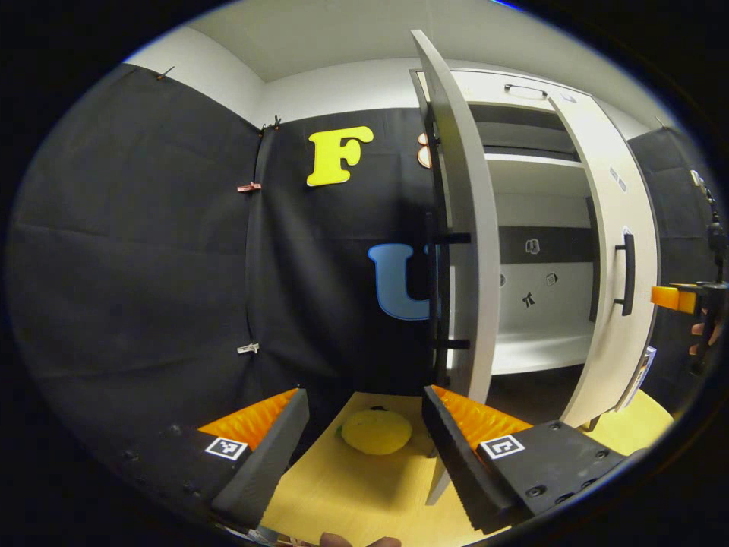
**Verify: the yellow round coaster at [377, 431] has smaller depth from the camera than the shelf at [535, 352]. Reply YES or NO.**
NO.

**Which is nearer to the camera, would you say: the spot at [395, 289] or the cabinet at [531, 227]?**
The cabinet at [531, 227].

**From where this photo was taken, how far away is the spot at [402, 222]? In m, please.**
0.854 m.

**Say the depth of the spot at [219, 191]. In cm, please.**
72.3 cm.

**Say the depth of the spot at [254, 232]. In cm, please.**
89.0 cm.

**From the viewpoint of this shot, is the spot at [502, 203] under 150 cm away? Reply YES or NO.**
YES.

